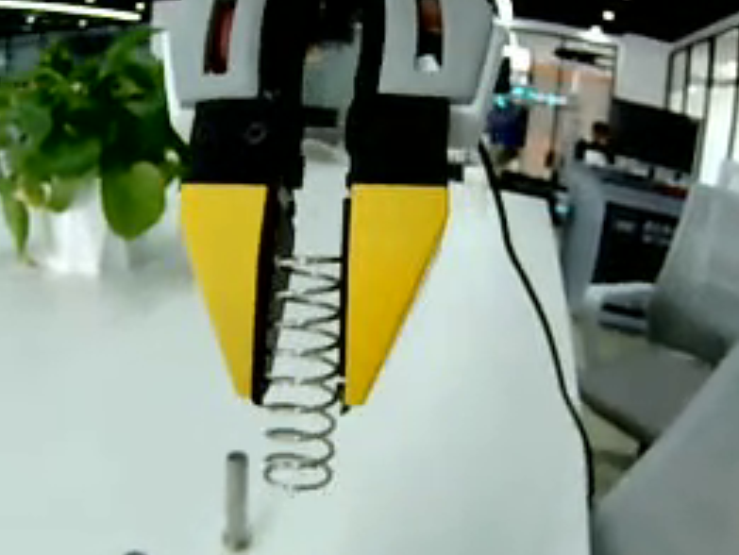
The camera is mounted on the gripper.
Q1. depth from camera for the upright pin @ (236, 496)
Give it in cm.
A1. about 28.4 cm

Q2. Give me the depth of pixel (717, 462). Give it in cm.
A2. about 28.6 cm

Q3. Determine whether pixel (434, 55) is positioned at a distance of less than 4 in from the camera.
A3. no

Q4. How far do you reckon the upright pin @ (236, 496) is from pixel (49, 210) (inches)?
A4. about 19.9 in

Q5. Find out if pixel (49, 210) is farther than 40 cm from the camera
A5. yes

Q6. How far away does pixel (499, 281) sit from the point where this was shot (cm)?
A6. about 85.4 cm

